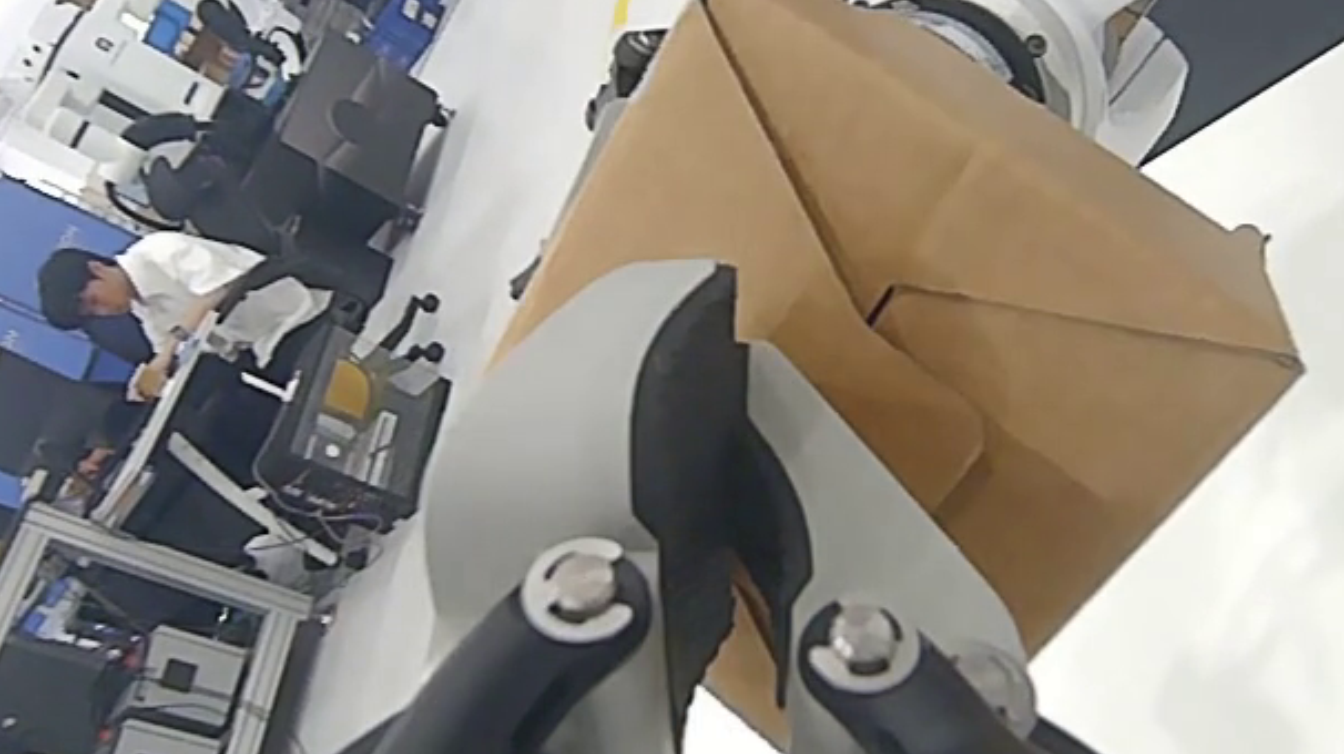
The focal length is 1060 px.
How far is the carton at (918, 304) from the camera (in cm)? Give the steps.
True size ≈ 8.5 cm
Edge pixels: (618, 126), (1205, 476)
Size in the image = √((1205 − 618)² + (476 − 126)²) = 683 px
Distance = focal length × true size / size in the image = 1060 × 8.5 / 683 = 13.2 cm
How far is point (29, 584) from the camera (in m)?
2.83
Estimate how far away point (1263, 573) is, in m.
0.43
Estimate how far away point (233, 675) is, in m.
3.01
